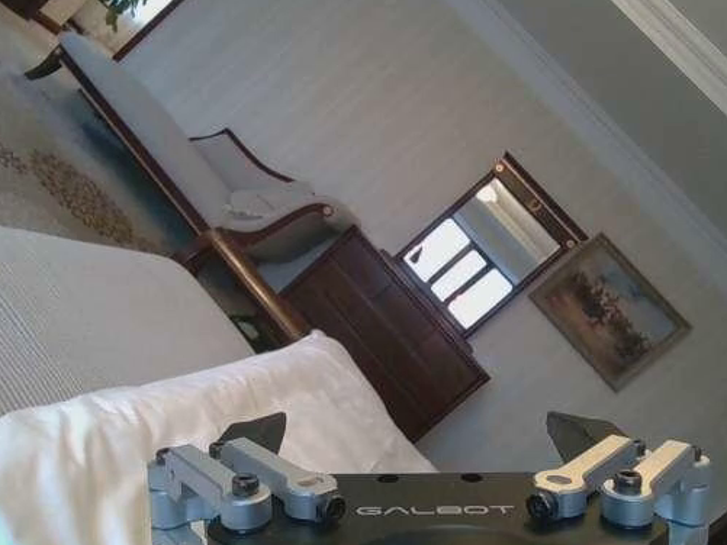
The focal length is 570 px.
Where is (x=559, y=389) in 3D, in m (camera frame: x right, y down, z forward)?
(1.221, 0.728, 3.485)

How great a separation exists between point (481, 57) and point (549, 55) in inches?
17.07

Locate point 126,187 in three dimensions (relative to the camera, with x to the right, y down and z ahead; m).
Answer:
(-1.349, -0.483, 3.341)

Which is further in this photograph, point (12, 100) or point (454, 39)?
point (454, 39)

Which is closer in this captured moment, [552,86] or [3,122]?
[3,122]

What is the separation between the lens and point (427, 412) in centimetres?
314.5

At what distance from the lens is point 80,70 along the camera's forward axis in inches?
128.59

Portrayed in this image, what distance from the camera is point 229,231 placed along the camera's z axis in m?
3.090

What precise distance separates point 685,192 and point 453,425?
1.997m

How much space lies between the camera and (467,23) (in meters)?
3.737

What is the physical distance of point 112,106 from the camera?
3.221 m

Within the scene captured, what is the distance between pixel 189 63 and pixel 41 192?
6.330ft

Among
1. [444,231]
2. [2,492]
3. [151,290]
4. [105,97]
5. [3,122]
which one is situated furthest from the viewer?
[444,231]

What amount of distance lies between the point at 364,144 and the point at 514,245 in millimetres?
1173

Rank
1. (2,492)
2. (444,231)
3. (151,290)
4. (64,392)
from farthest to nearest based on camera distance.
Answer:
(444,231) > (151,290) > (64,392) > (2,492)

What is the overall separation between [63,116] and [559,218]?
117.29 inches

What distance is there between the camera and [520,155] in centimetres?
362.9

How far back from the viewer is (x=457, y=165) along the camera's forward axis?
145.05 inches

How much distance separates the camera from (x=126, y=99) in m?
3.314

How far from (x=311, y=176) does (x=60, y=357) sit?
9.842 ft

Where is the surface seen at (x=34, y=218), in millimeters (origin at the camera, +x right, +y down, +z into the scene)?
(-1236, -203, 2198)

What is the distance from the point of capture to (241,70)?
3.945 metres

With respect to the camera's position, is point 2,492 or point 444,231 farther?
point 444,231
